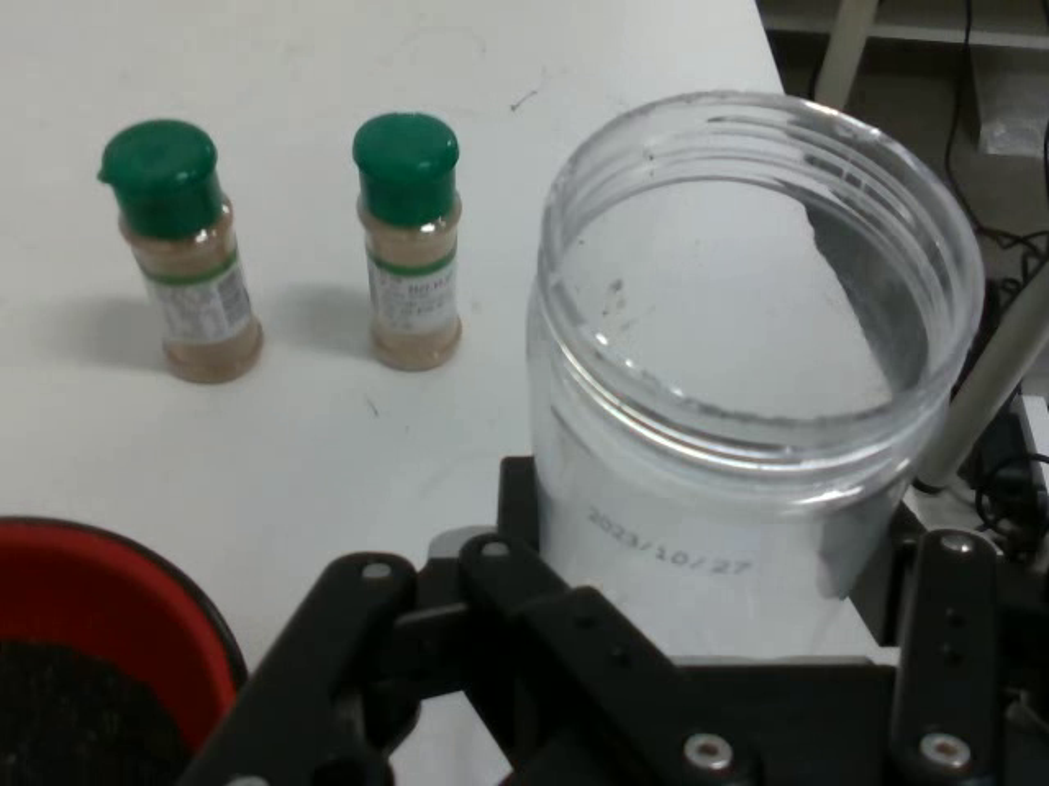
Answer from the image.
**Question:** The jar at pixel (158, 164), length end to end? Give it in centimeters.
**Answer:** 10.4 centimeters

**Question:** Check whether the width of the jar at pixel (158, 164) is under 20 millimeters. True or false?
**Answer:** false

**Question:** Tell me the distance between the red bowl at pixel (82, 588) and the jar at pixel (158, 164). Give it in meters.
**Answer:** 0.135 meters

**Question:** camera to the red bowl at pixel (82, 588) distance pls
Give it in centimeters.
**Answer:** 28.6 centimeters

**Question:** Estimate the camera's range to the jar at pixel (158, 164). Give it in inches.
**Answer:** 12.6 inches

